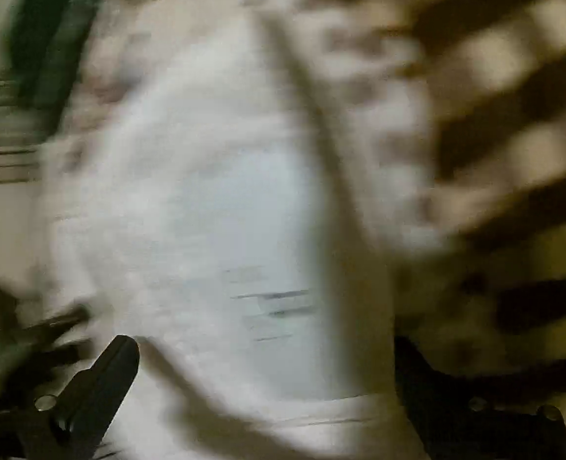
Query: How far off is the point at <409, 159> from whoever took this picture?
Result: The point at <409, 159> appears at a camera distance of 9.6 cm.
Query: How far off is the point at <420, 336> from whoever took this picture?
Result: The point at <420, 336> appears at a camera distance of 9.4 cm.
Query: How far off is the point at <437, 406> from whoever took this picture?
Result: The point at <437, 406> appears at a camera distance of 7.1 cm.
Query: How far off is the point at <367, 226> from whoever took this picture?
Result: The point at <367, 226> appears at a camera distance of 10.7 cm.
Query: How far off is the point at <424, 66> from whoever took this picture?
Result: The point at <424, 66> appears at a camera distance of 8.8 cm.
